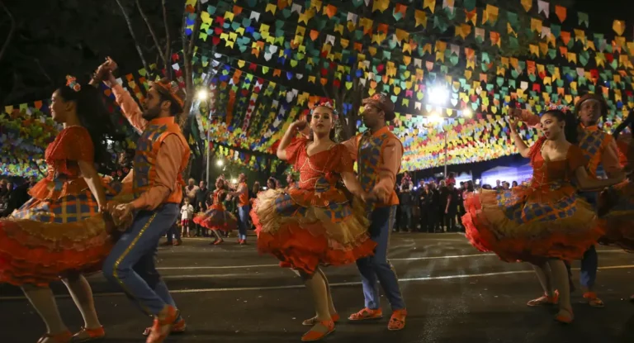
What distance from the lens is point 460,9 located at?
1298 centimetres

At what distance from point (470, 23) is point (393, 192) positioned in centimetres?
1316

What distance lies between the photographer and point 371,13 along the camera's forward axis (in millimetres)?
15164

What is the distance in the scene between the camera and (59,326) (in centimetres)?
400

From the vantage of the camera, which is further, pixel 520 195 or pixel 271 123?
pixel 271 123

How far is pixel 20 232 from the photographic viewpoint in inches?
147

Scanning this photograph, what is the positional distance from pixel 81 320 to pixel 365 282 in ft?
8.83

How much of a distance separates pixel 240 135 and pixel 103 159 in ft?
98.1

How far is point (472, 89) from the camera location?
19.3 m

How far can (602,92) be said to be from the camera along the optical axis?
18688mm

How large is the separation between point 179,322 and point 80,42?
19.4 meters

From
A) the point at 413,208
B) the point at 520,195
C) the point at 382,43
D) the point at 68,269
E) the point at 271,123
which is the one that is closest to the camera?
the point at 68,269

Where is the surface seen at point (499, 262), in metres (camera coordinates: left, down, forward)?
(-3.21, 1.60, 9.45)

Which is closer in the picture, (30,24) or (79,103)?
(79,103)

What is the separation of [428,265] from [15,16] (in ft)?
50.1

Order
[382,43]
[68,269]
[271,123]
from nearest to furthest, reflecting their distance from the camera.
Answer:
[68,269] → [382,43] → [271,123]

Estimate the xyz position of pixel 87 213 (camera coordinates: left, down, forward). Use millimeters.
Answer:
(1698, 312, 3973)

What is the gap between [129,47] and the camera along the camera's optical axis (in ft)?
69.4

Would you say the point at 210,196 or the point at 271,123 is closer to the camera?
the point at 210,196

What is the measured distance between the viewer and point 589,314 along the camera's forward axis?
528 cm

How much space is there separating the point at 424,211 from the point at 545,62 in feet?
20.8

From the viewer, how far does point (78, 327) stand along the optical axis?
187 inches

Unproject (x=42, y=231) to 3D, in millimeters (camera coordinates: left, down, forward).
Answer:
(1937, 419, 3781)
